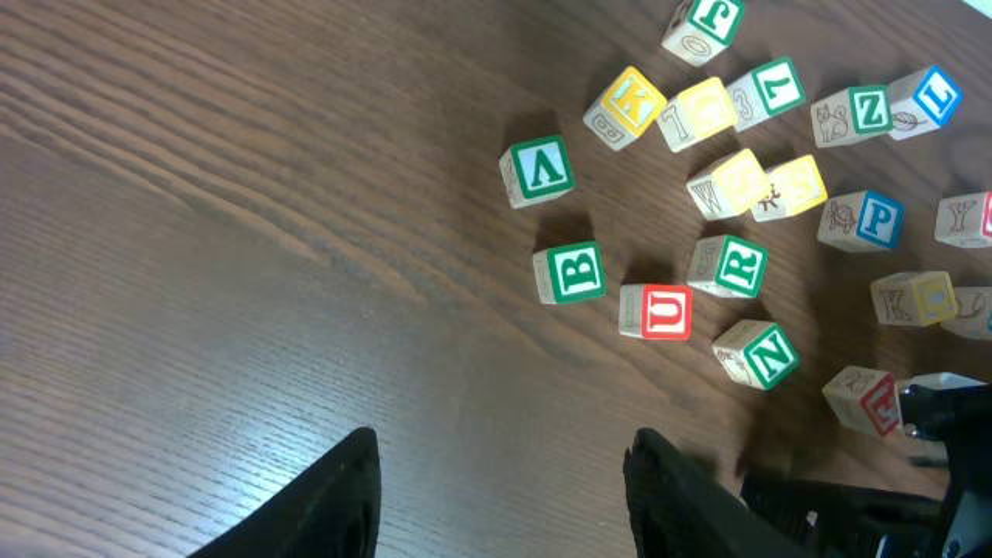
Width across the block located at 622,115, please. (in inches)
1.6 inches
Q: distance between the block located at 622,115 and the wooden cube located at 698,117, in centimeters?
4.6 centimeters
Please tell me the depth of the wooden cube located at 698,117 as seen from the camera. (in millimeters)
287 millimeters
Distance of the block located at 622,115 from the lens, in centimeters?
27.9 centimeters
